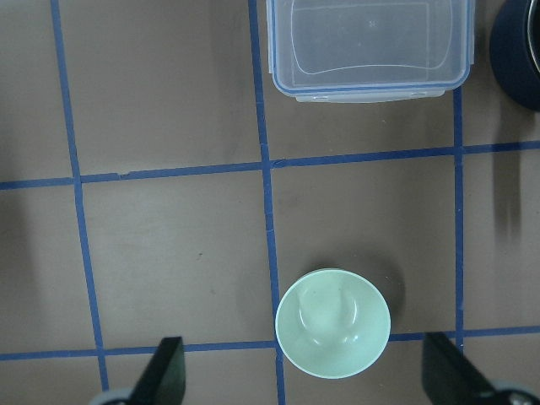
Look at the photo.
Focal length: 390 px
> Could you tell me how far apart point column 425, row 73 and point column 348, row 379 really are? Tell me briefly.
About 39.3 cm apart.
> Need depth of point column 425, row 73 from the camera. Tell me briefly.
41.0 cm, roughly.
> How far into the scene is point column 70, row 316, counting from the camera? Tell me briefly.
It's 52.8 cm away.
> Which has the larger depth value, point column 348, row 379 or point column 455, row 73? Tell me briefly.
Point column 348, row 379 sits farther back.
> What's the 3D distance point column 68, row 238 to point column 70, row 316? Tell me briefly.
Around 10.8 cm, point to point.
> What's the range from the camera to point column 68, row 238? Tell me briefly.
Roughly 51.4 cm.
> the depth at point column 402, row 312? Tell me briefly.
Close to 51.0 cm.
